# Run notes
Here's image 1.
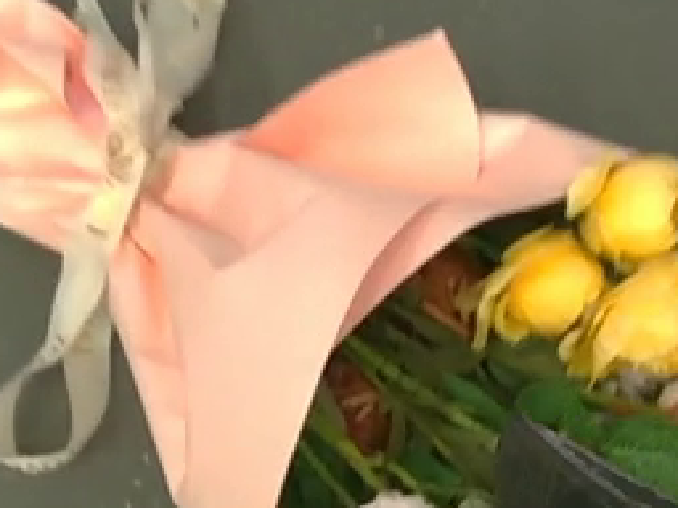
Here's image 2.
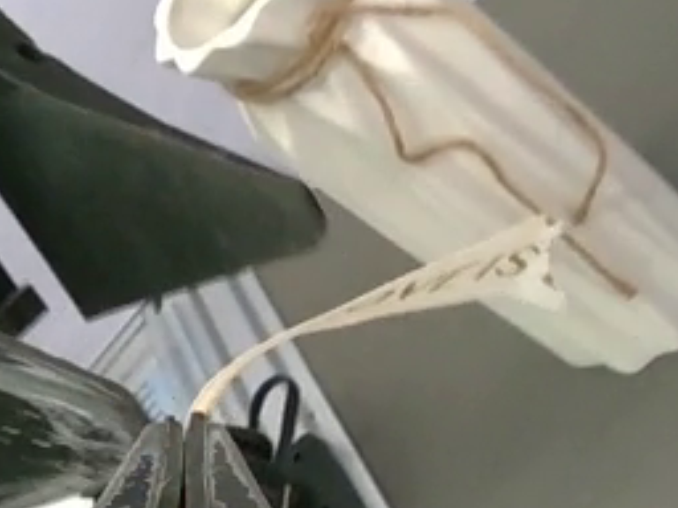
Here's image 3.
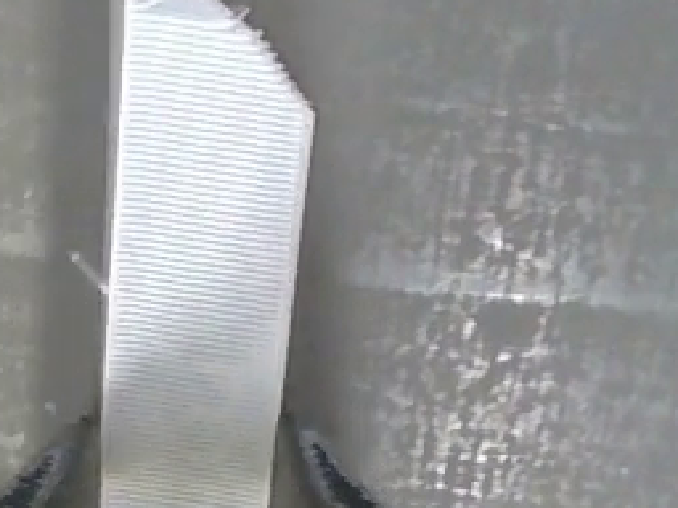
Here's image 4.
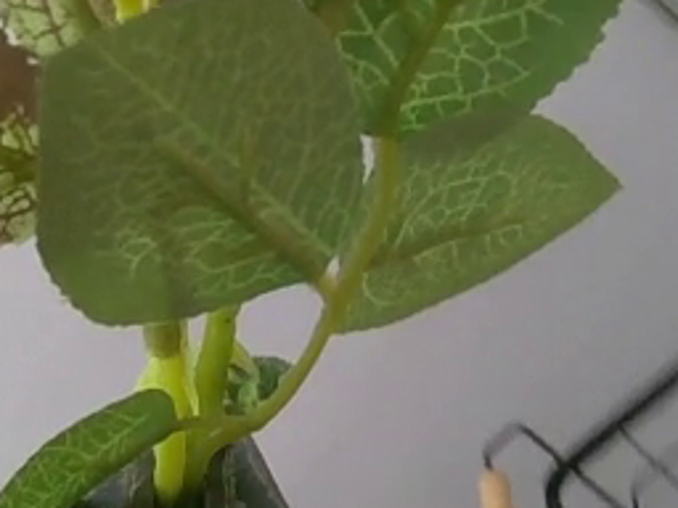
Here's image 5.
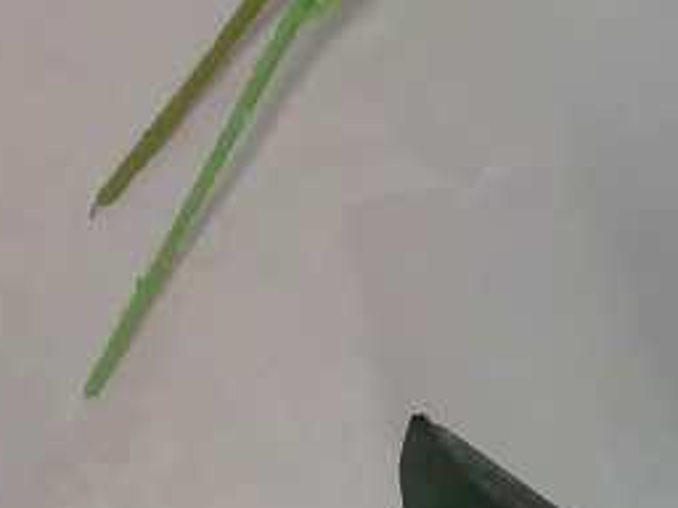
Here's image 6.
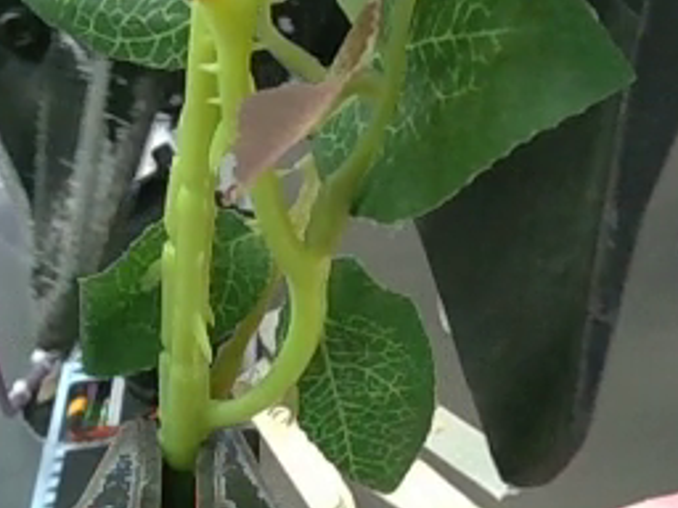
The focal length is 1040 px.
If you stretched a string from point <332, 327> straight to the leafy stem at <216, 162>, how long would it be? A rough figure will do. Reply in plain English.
Roughly 33 millimeters.

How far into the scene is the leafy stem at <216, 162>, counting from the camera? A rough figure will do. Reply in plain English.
About 112 millimeters from the camera.

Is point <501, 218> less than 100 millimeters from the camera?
no

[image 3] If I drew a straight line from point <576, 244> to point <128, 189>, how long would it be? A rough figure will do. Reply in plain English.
Around 61 millimeters, point to point.

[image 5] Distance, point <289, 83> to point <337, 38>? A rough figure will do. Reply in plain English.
Approximately 22 millimeters.

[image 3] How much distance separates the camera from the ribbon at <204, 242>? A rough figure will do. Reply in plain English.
Close to 141 millimeters.

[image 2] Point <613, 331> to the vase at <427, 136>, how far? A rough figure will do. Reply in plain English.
Roughly 138 millimeters.

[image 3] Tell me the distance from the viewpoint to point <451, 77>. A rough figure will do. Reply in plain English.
Close to 138 millimeters.

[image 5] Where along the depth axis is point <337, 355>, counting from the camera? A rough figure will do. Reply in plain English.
285 millimeters from the camera.

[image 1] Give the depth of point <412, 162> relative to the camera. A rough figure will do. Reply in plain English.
It's 441 millimeters away.

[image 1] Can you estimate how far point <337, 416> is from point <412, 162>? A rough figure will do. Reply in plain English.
My estimate is 110 millimeters.

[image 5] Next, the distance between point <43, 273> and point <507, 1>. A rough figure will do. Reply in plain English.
Roughly 223 millimeters in a straight line.

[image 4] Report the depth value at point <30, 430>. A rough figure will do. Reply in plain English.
About 669 millimeters.

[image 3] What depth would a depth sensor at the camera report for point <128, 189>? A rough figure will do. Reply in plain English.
About 138 millimeters from the camera.

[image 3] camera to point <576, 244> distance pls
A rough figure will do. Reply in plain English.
The camera is 146 millimeters from point <576, 244>.

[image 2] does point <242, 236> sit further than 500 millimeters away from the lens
no

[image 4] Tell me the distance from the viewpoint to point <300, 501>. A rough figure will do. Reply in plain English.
About 723 millimeters from the camera.

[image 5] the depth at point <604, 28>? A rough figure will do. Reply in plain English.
Roughly 230 millimeters from the viewpoint.

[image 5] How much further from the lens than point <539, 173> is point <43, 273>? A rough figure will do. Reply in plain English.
It's 155 millimeters deeper.

